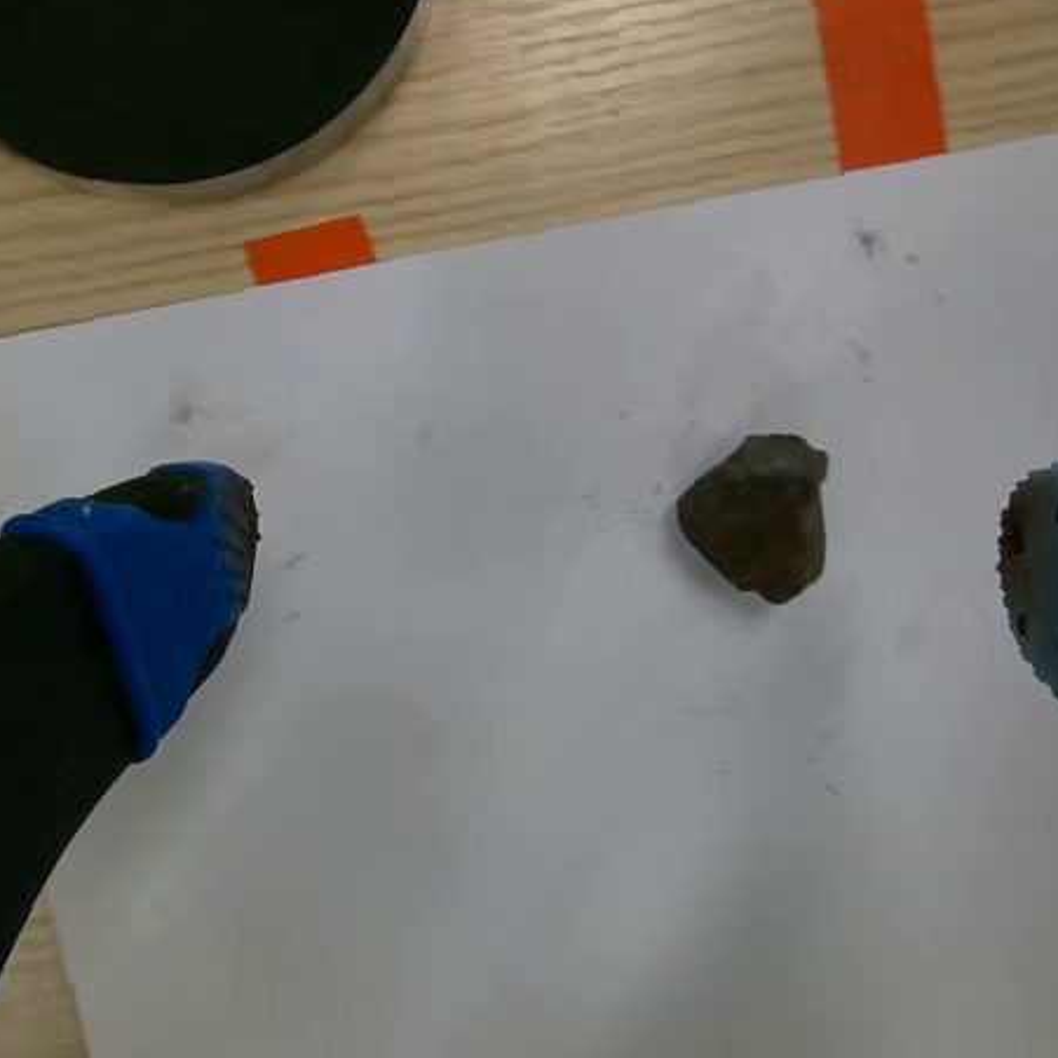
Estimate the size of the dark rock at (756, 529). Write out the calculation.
Actual size ~ 2.4 cm
Opposite edges: (716, 567), (827, 466)
Size in pixels = sqrt((827 - 716)**2 + (567 - 466)**2) = 150 px
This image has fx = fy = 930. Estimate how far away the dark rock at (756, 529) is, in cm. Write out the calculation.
Distance = focal length * actual size / size in pixels = 930 * 2.4 / 150 = 14.9 cm
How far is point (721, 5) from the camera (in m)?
0.156
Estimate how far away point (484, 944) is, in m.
0.166
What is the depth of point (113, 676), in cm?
8.9
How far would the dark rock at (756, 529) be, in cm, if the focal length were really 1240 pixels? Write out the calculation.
Distance = focal length * actual size / size in pixels = 1240 * 2.4 / 150 = 19.8 cm
